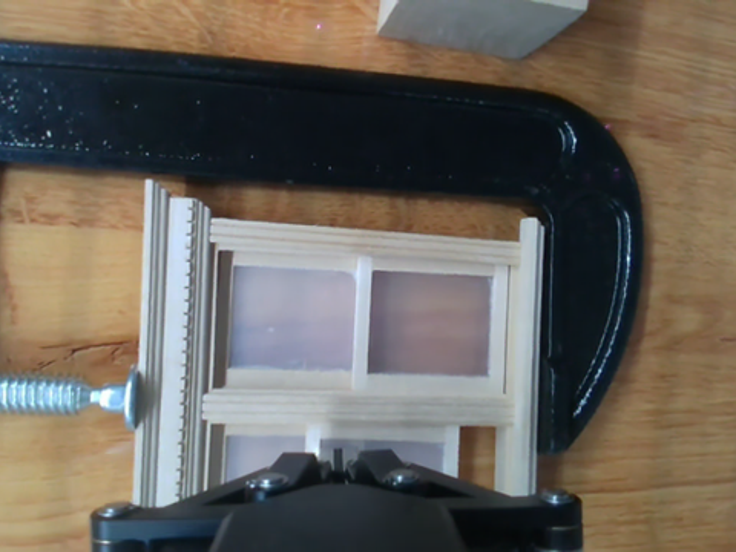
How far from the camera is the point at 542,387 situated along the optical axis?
0.264 metres

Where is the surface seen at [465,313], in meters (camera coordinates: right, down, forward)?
(0.039, 0.015, 0.276)

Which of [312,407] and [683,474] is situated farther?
[683,474]

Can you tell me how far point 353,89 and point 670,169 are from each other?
0.139m

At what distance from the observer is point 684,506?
0.301 metres

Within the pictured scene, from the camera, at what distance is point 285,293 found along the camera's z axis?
0.870 feet

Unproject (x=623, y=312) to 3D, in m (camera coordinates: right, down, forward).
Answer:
(0.100, 0.014, 0.275)

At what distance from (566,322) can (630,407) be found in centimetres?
5.7

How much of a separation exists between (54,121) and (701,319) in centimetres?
26.9

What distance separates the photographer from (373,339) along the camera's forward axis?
0.887 ft

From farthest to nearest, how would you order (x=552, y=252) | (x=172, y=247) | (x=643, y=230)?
(x=643, y=230), (x=552, y=252), (x=172, y=247)

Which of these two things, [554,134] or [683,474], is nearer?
[554,134]

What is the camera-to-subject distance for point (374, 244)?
0.863 ft

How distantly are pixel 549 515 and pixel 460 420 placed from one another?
0.144 m

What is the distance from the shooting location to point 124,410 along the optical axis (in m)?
0.234

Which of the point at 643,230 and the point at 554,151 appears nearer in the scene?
the point at 554,151

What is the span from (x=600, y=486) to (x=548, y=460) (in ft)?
0.084

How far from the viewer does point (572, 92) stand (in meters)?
0.286

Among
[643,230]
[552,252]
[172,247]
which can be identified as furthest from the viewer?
[643,230]

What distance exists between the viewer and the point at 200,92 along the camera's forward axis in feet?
0.821

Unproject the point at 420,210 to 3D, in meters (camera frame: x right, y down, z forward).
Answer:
(0.021, -0.026, 0.278)

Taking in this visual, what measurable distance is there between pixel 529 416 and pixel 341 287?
0.086 meters

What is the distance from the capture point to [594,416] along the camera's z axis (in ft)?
0.958
